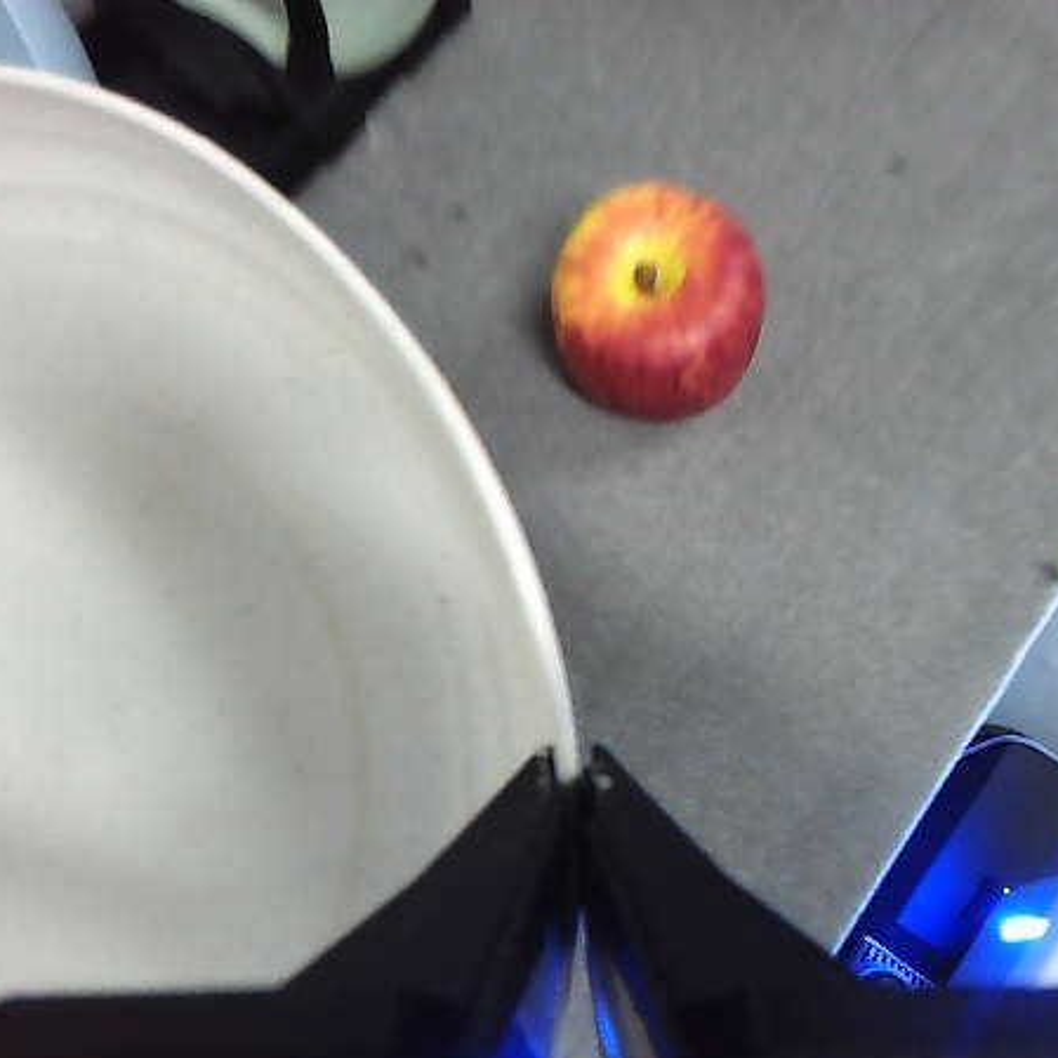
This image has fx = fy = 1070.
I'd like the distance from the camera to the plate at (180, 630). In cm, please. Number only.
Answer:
18.1
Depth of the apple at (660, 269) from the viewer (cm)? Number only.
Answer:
35.8
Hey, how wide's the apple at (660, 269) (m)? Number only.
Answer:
0.073
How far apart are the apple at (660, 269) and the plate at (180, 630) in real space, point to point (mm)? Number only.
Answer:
229
